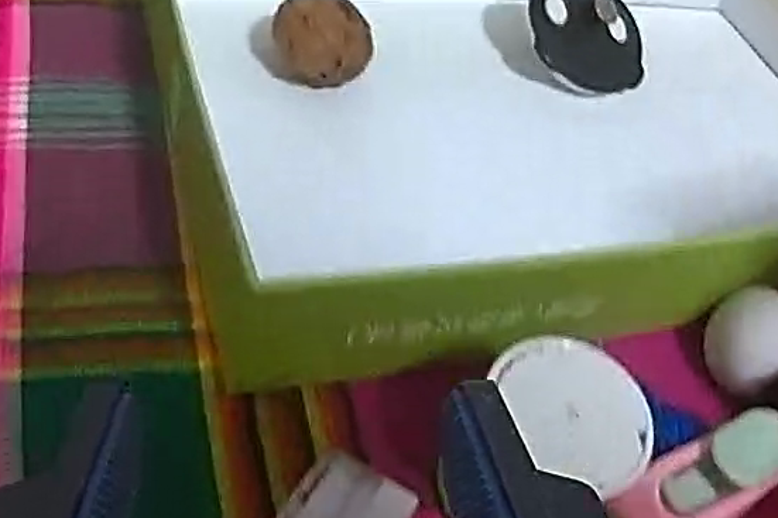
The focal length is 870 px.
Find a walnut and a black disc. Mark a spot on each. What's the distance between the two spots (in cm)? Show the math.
Walnut: at (322, 38), depth ≈ 23.3 cm
Black disc: at (583, 34), depth ≈ 26.4 cm
Difference across the image ≈ 8.5 cm
Depth difference = 26.4 - 23.3 = 3.1 cm
Straight-line distance = sqrt(difference across the image^2 + depth difference^2) = sqrt(8.5^2 + 3.1^2) = 9.0 cm
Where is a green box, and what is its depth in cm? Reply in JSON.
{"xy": [432, 314], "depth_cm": 16.8}
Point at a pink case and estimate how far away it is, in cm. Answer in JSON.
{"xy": [708, 476], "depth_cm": 15.1}
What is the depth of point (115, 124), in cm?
22.4
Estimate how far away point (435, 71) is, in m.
0.263
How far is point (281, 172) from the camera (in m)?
0.220
